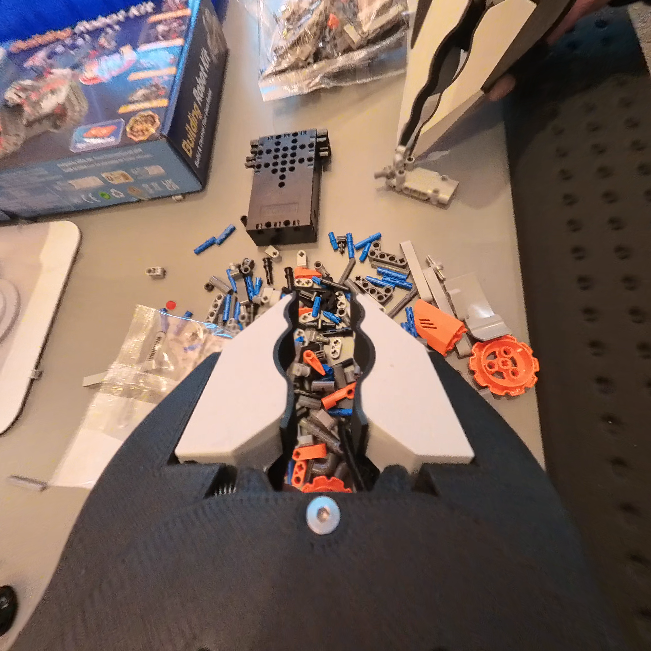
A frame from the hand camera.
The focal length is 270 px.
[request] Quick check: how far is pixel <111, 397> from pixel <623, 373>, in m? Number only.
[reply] 0.362
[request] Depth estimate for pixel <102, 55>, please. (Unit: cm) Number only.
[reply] 28.3
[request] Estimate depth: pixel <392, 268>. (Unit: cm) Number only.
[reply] 21.9
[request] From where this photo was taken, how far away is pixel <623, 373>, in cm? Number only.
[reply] 15.6
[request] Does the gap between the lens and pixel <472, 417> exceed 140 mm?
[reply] Nope.
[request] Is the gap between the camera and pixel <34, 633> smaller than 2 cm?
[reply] Nope.
